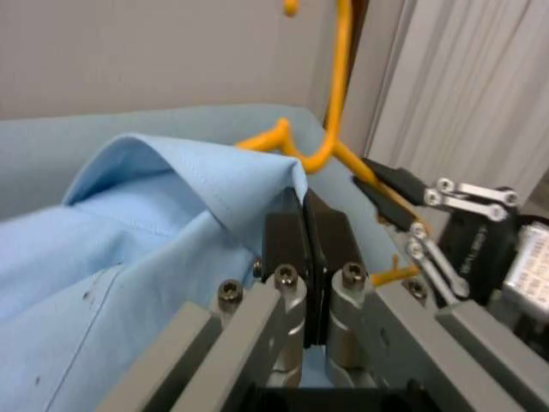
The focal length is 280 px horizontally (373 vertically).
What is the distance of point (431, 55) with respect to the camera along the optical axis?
0.914 meters

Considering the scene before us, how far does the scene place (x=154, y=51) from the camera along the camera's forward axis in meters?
0.557

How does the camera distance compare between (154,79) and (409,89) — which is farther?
(409,89)

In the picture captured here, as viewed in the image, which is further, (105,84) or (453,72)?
(453,72)

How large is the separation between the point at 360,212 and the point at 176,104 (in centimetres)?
45.6

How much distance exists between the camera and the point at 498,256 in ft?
0.696

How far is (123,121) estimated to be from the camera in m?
0.491

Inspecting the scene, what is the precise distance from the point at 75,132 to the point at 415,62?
99.4cm

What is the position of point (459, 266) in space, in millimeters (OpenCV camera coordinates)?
(156, 37, 230)

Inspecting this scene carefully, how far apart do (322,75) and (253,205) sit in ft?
2.595

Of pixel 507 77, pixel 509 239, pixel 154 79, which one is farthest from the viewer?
pixel 507 77

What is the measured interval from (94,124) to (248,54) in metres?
0.368

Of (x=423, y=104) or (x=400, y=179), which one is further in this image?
(x=423, y=104)

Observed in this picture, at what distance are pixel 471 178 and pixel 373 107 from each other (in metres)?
0.394

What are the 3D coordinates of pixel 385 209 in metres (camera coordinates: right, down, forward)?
(0.105, 0.002, 0.256)

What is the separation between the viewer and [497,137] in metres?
0.837

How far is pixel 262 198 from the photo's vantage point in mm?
159

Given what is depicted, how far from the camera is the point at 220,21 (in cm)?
60.9

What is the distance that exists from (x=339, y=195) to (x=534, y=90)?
0.619 m

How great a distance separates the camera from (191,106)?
647 millimetres

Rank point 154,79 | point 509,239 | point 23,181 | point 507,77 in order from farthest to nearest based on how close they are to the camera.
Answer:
point 507,77
point 154,79
point 23,181
point 509,239

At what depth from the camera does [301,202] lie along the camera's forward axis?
0.471 feet

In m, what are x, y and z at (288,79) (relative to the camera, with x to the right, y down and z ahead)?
(0.048, -0.270, 0.791)
